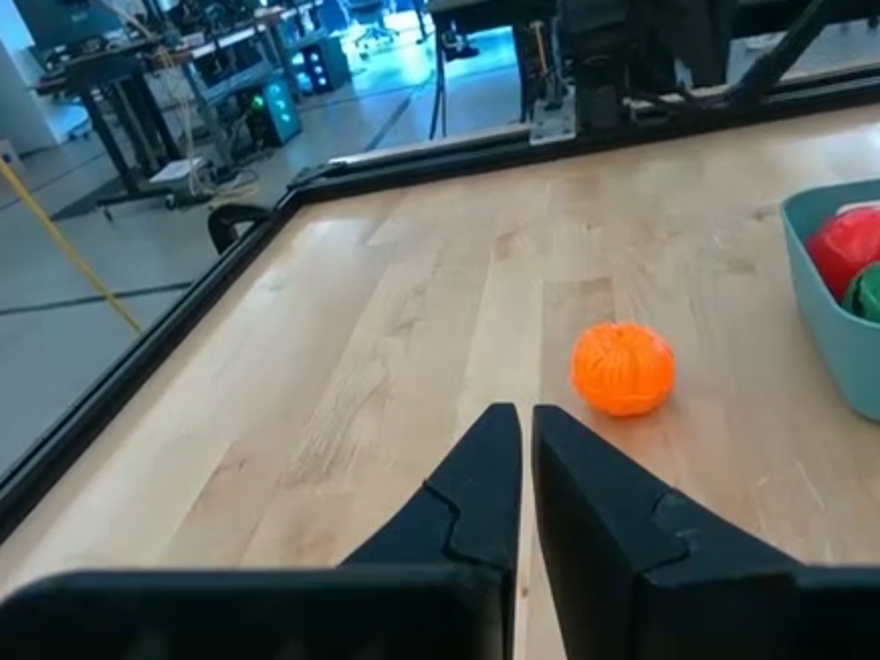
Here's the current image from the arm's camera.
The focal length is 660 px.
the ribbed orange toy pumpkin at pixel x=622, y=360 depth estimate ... 12.8in
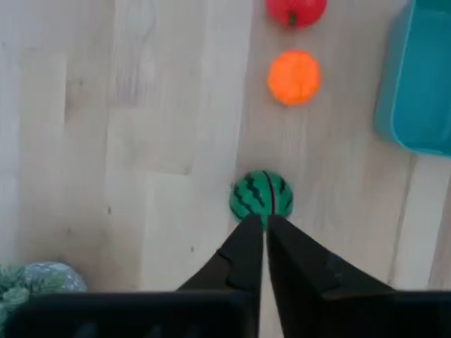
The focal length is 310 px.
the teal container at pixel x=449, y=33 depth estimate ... 12.5in
